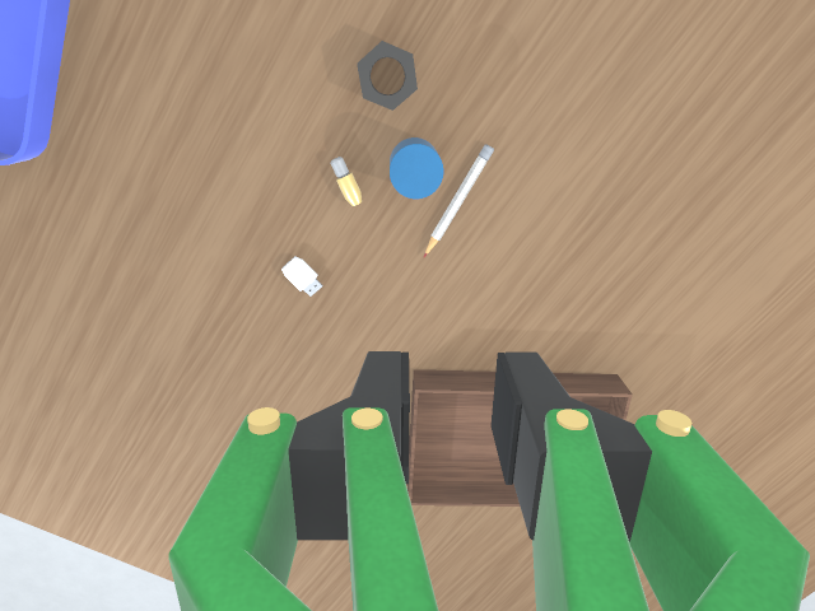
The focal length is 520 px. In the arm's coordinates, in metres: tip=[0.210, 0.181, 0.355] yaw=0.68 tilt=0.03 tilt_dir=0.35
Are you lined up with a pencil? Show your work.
Pencil: pixel (460, 196)
Going straight down, the gripper lands at: (407, 164)
Gap right in the picture ≈ 0.042 m
Gap up in the picture ≈ -0.029 m
Picture right, in the arm's axes = (cos(yaw), sin(yaw)) = (cos(0.68), sin(0.68)) = (0.778, 0.629)
Picture up, in the arm's axes = (-sin(yaw), cos(yaw)) = (-0.629, 0.778)
Move = gap right * picture right + gap up * picture up = 0.042 * (0.778, 0.629) + (-0.029) * (-0.629, 0.778) = (0.051, 0.004) m
Target = tip + move = (0.210, 0.181) + (0.051, 0.004) = (0.261, 0.185) m
Length of the move = sqrt(0.051^2 + 0.004^2) = 0.051 m
Lined up (within 0.02 m)? 0.051 >= 0.02, so no
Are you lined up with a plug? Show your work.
Plug: pixel (347, 181)
Going straight down, the gripper lands at: (407, 164)
Gap right in the picture ≈ -0.044 m
Gap up in the picture ≈ -0.016 m
Picture right, in the arm's axes = (cos(yaw), sin(yaw)) = (cos(0.68), sin(0.68)) = (0.778, 0.629)
Picture up, in the arm's axes = (-sin(yaw), cos(yaw)) = (-0.629, 0.778)
Move = gap right * picture right + gap up * picture up = -0.044 * (0.778, 0.629) + (-0.016) * (-0.629, 0.778) = (-0.024, -0.040) m
Target = tip + move = (0.210, 0.181) + (-0.024, -0.040) = (0.186, 0.141) m
Length of the move = sqrt((-0.024)^2 + (-0.040)^2) = 0.047 m
Lined up (within 0.02 m)? 0.047 >= 0.02, so no
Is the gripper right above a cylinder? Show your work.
Cylinder: pixel (415, 168)
Going straight down, the gripper lands at: (407, 164)
Gap right in the picture ≈ 0.006 m
Gap up in the picture ≈ -0.002 m
Picture right, in the arm's axes = (cos(yaw), sin(yaw)) = (cos(0.68), sin(0.68)) = (0.778, 0.629)
Picture up, in the arm's axes = (-sin(yaw), cos(yaw)) = (-0.629, 0.778)
Move = gap right * picture right + gap up * picture up = 0.006 * (0.778, 0.629) + (-0.002) * (-0.629, 0.778) = (0.006, 0.002) m
Target = tip + move = (0.210, 0.181) + (0.006, 0.002) = (0.216, 0.183) m
Length of the move = sqrt(0.006^2 + 0.002^2) = 0.006 m
Lined up (within 0.02 m)? 0.006 < 0.02, so yes
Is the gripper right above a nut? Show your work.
Nut: pixel (366, 69)
Going straight down, the gripper lands at: (407, 164)
Gap right in the picture ≈ -0.028 m
Gap up in the picture ≈ 0.061 m
Picture right, in the arm's axes = (cos(yaw), sin(yaw)) = (cos(0.68), sin(0.68)) = (0.778, 0.629)
Picture up, in the arm's axes = (-sin(yaw), cos(yaw)) = (-0.629, 0.778)
Move = gap right * picture right + gap up * picture up = -0.028 * (0.778, 0.629) + 0.061 * (-0.629, 0.778) = (-0.060, 0.030) m
Target = tip + move = (0.210, 0.181) + (-0.060, 0.030) = (0.150, 0.211) m
Length of the move = sqrt((-0.060)^2 + 0.030^2) = 0.067 m
Lined up (within 0.02 m)? 0.067 >= 0.02, so no
